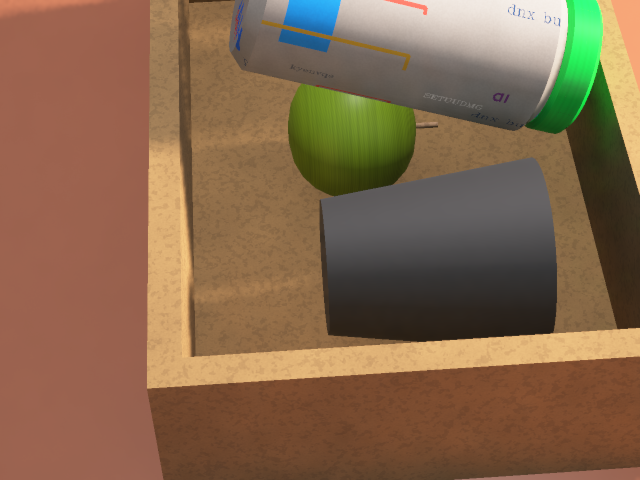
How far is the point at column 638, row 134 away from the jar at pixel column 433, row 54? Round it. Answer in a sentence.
The distance from the point at column 638, row 134 to the jar at pixel column 433, row 54 is 9 cm.

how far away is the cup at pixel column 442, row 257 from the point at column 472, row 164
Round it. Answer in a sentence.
The estimated distance from the cup at pixel column 442, row 257 to the point at column 472, row 164 is 13 cm.

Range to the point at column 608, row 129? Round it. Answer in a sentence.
The distance between the lens and the point at column 608, row 129 is 59 cm.

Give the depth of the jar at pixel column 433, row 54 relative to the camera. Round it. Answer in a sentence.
From the lens, the jar at pixel column 433, row 54 is about 55 cm away.

